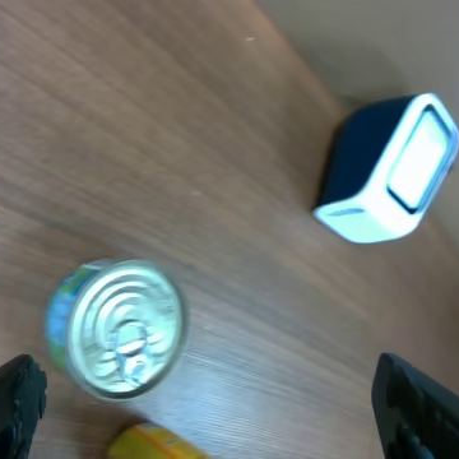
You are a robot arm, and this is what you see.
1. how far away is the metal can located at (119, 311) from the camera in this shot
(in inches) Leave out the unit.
8.6
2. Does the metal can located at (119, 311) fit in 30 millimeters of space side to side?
no
